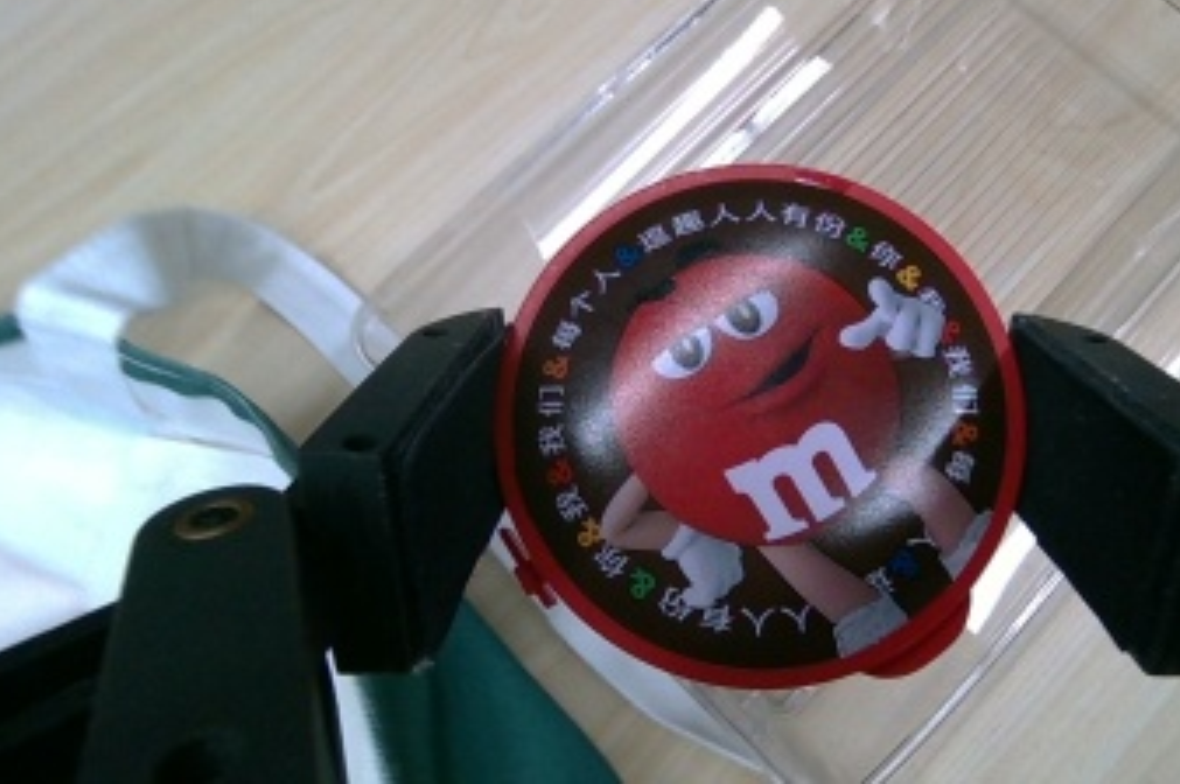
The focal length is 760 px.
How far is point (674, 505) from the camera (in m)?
0.08
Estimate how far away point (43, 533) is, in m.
0.20
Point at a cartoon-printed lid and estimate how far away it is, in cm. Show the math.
Position in the image: (761, 393)
Endpoints: (498, 425), (1020, 425)
Apparent span = 1020 - 498 = 522 px
True span ≈ 5.7 cm
Distance from the camera = focal length * true span / apparent span = 760 * 5.7 / 522 = 8.3 cm
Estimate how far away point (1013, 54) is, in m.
0.28
